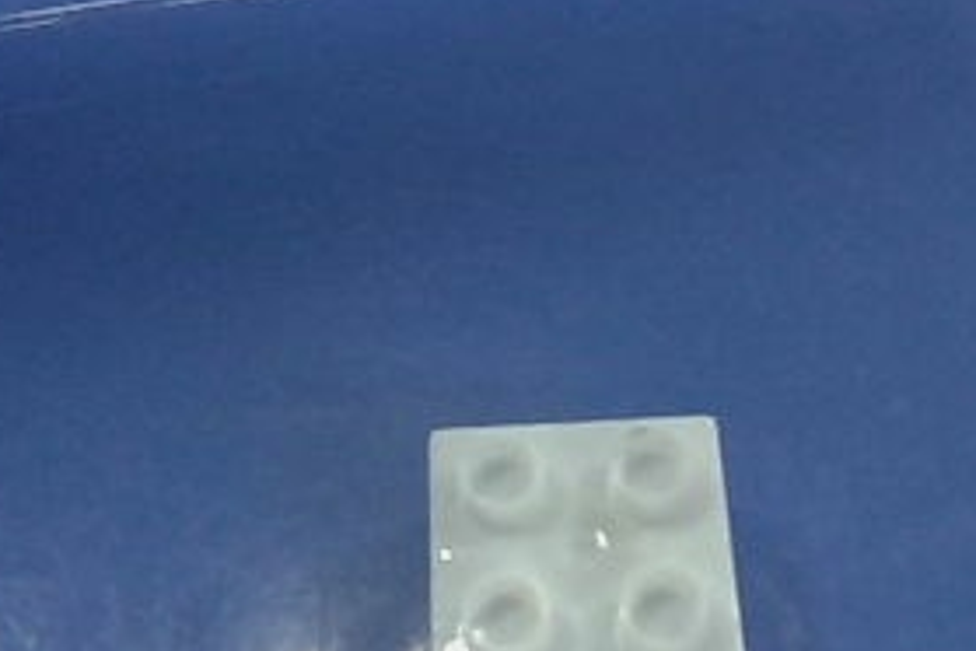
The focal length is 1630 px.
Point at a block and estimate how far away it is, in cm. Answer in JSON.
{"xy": [578, 537], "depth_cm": 17.1}
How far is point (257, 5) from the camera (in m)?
0.247
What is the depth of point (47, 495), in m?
0.203
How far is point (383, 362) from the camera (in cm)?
21.0
